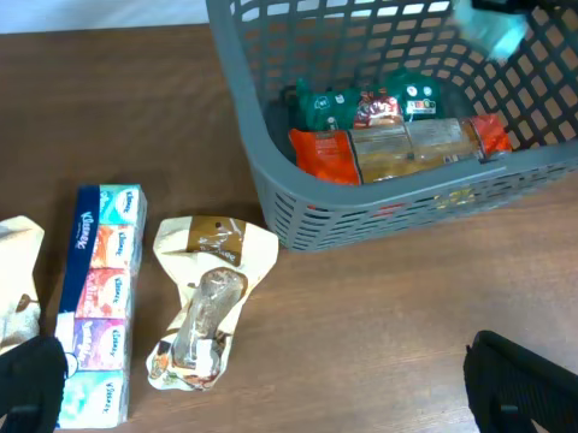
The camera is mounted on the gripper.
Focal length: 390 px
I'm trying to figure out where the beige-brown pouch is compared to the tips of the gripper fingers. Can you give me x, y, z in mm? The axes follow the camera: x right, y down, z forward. (-81, 56, 353)
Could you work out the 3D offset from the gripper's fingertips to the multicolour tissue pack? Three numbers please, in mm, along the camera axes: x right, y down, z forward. (-196, 45, 331)
